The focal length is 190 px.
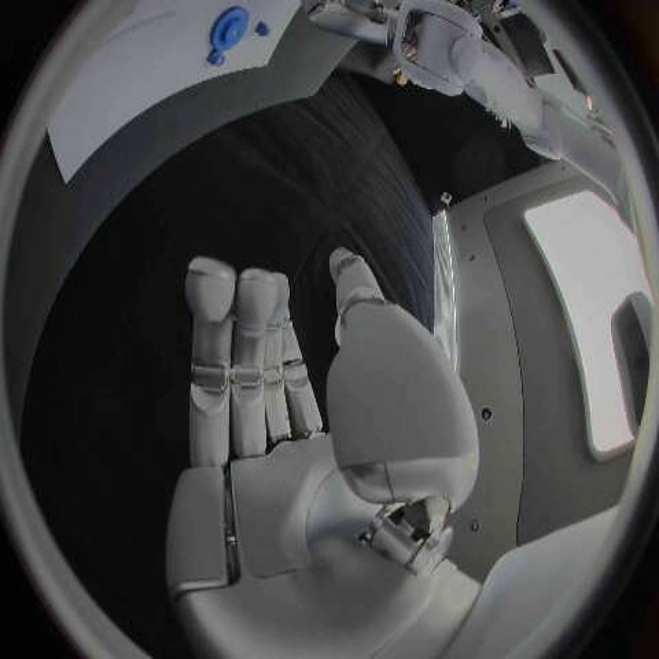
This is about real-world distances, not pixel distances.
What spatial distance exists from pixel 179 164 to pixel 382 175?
156.2 centimetres

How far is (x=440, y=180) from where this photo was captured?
2.017 metres

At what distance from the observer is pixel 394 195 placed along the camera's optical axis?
4.908ft

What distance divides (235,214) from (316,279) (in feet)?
1.298

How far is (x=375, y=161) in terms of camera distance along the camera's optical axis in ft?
4.500

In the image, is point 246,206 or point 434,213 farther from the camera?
point 434,213

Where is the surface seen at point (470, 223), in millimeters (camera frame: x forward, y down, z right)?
(1770, -1075, 1873)

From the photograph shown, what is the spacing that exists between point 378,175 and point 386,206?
26.7 cm

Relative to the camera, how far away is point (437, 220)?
222.9 cm

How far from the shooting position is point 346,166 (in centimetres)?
107.2

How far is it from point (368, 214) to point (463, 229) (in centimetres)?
169.1

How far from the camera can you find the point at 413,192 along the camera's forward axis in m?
1.903

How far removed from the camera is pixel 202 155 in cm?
48.5

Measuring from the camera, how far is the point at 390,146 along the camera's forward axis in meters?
1.723

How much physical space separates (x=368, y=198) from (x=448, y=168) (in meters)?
1.849

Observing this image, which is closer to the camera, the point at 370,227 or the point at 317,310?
the point at 317,310

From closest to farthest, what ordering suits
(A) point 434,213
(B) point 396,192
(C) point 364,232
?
(C) point 364,232 < (B) point 396,192 < (A) point 434,213

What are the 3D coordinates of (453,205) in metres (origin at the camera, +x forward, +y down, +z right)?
(2.113, -1.467, 1.938)

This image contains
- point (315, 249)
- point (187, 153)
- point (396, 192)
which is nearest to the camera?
point (187, 153)

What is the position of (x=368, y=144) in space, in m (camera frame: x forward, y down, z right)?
(1.348, -1.349, 0.412)

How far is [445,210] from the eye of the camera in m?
2.219

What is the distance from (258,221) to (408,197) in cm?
182.3

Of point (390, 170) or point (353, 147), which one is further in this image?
point (390, 170)
